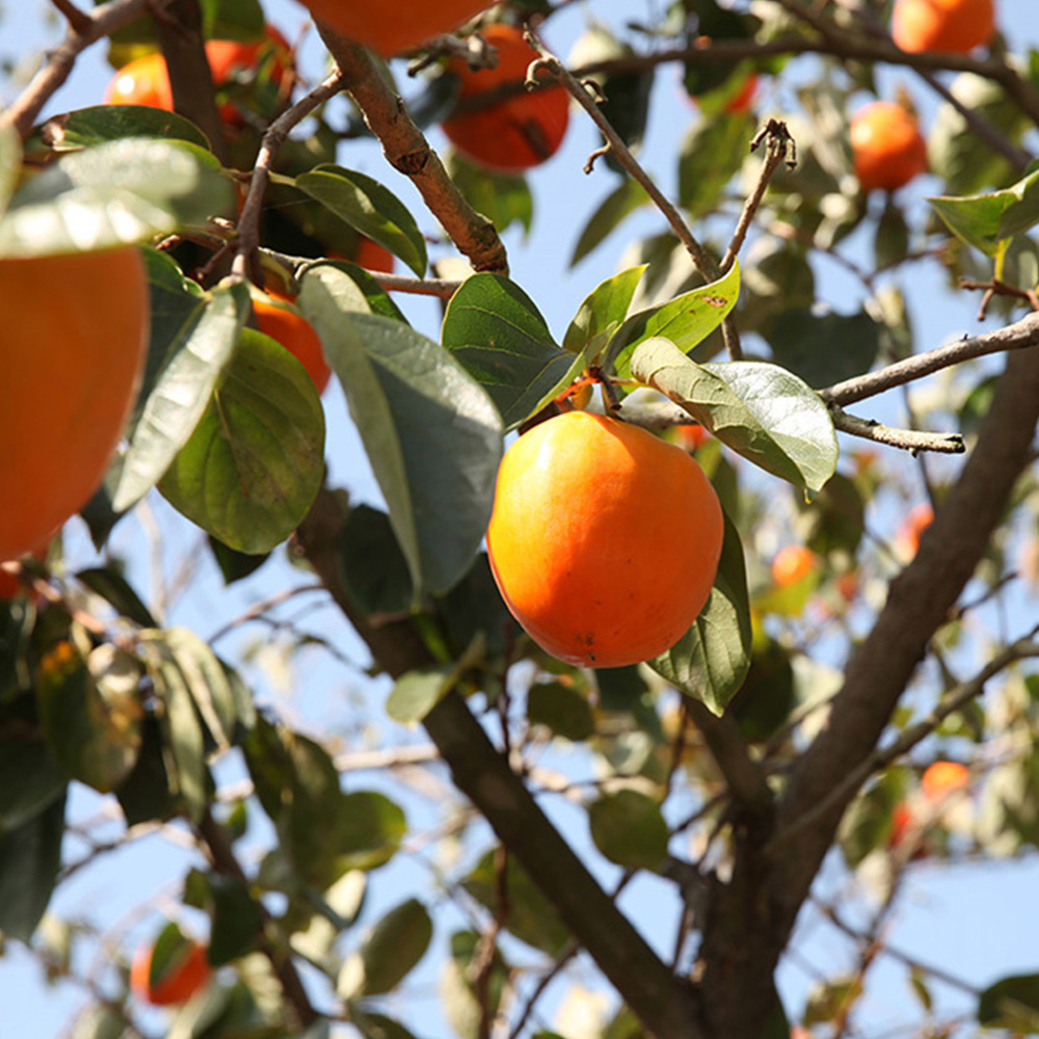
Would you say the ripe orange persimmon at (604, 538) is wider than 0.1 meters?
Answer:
no
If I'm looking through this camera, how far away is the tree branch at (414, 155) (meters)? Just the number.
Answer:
0.62
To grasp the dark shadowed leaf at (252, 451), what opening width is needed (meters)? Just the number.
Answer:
0.04
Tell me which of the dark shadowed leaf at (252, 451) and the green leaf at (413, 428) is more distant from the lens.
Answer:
dark shadowed leaf
